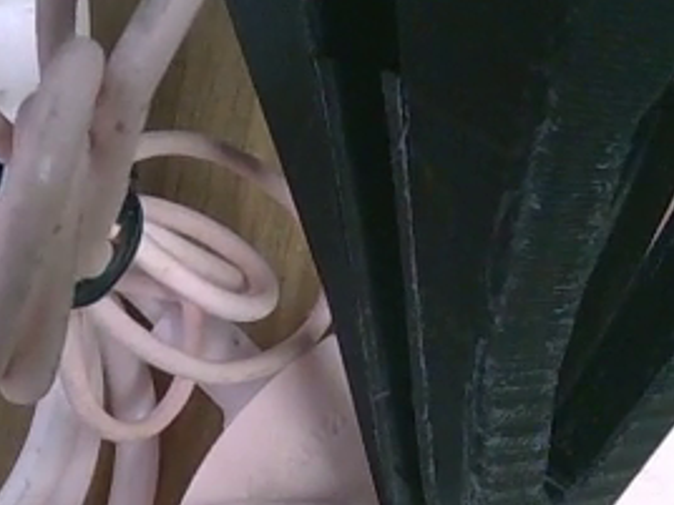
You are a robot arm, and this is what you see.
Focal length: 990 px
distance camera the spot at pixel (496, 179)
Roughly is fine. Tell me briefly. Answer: Around 8 cm.
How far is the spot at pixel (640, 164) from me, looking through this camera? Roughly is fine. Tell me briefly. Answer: The depth is 12 cm.
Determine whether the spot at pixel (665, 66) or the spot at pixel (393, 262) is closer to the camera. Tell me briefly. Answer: The spot at pixel (665, 66) sits closer.
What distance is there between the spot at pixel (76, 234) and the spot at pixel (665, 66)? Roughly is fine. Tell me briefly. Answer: It's about 4 cm.
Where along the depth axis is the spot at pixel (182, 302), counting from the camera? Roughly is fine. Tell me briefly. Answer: 15 cm or so.
